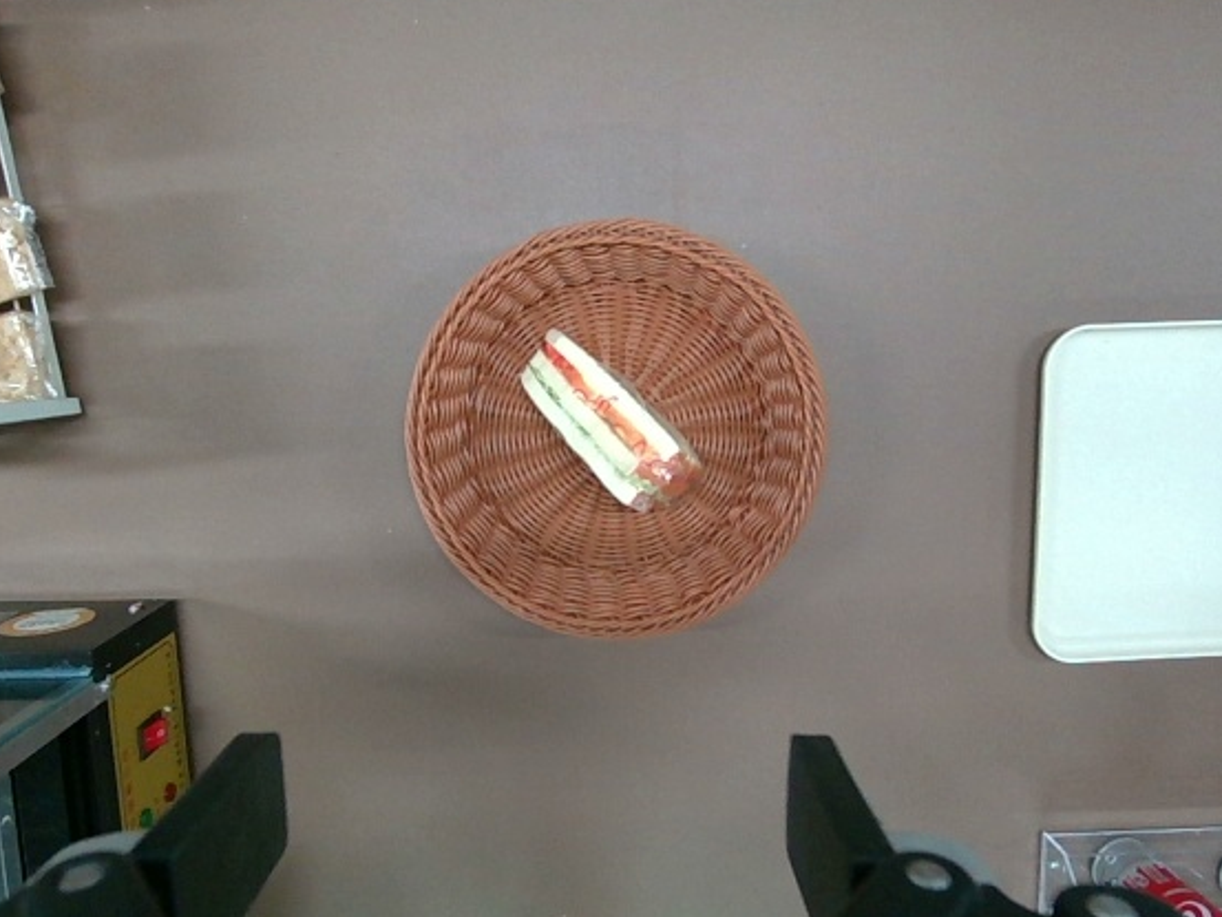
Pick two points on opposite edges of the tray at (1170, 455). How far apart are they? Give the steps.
Physical size ≈ 25.4 cm
Opposite edges: (1170, 323), (1170, 657)
Size in the image = 657 - 323 = 334 px
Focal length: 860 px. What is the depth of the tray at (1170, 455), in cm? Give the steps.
Distance = focal length · physical size / size in the image = 860 · 25.4 / 334 = 65.4 cm
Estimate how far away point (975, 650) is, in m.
0.656
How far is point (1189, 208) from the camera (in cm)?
60.6
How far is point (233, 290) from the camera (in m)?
0.603
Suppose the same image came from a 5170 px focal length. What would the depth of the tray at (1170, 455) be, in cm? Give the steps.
Distance = focal length · physical size / size in the image = 5170 · 25.4 / 334 = 393.2 cm
